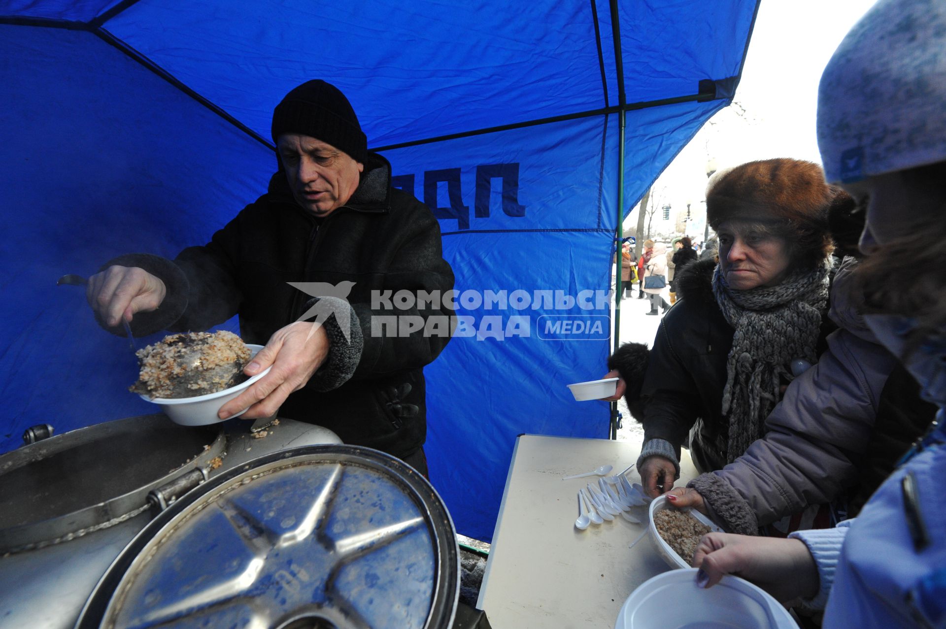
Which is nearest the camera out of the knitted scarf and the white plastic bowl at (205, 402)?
Looking at the knitted scarf and the white plastic bowl at (205, 402), what sits nearer the lens is the white plastic bowl.

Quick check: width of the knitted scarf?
The width across the knitted scarf works out to 23.8 cm.

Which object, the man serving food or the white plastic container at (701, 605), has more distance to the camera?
As for the man serving food and the white plastic container at (701, 605), the farther away is the man serving food.

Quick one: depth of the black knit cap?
The range from the camera to the black knit cap is 97.4 cm.

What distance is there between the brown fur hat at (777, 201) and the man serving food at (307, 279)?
The brown fur hat at (777, 201) and the man serving food at (307, 279) sit about 100.6 cm from each other.

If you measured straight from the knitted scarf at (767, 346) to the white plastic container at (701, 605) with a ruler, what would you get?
The direct distance between the knitted scarf at (767, 346) and the white plastic container at (701, 605) works out to 55.5 cm.

